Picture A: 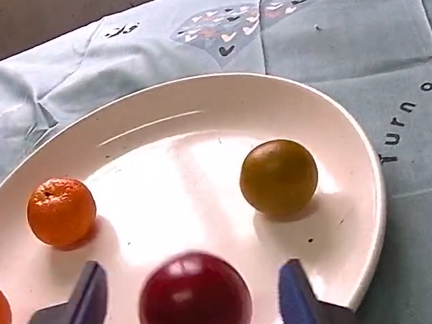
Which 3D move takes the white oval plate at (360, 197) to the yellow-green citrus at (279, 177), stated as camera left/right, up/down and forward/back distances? Left 1.5 inches, up 0.4 inches, forward 0.5 inches.
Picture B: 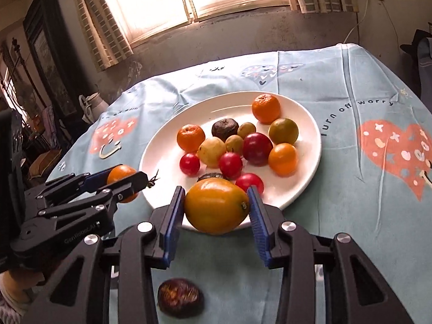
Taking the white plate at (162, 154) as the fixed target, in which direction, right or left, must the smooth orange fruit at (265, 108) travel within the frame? Left.
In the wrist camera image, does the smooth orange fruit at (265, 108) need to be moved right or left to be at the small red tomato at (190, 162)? Left.
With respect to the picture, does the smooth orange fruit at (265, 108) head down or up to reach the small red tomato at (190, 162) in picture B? Down.
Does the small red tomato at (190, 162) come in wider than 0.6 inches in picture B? Yes.
